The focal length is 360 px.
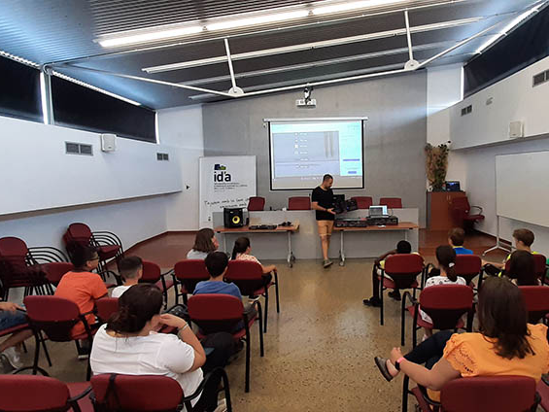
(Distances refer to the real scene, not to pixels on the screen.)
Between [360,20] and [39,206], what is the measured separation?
5279 millimetres

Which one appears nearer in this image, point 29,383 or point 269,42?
point 29,383

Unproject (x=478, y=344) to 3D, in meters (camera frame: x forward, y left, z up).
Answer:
(1.47, -0.86, -0.58)

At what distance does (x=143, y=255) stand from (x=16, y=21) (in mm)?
4692

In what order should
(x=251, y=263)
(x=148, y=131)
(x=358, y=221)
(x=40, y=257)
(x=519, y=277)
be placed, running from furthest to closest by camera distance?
1. (x=148, y=131)
2. (x=358, y=221)
3. (x=40, y=257)
4. (x=251, y=263)
5. (x=519, y=277)

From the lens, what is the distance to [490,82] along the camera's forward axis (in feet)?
24.5

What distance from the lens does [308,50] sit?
257 inches

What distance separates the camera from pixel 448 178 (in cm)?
922

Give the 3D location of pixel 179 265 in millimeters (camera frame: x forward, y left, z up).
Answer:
(3731, 983, -620)

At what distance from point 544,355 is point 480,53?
8.48m

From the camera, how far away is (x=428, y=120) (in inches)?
362

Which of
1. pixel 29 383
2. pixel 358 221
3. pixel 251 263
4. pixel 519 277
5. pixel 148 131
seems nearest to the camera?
pixel 29 383

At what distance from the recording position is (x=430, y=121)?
9194mm

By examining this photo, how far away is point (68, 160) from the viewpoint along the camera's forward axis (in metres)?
5.28

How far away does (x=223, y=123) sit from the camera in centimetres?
957

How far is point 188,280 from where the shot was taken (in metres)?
3.78

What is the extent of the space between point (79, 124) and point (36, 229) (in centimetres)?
201

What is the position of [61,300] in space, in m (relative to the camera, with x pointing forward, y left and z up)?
(2.63, 1.53, -0.68)

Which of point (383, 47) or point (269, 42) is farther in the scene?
point (383, 47)

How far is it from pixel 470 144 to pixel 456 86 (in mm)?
2116

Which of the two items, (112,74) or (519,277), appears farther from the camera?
(112,74)

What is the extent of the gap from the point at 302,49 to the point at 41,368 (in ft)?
19.2

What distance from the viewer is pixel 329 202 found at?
6041 millimetres
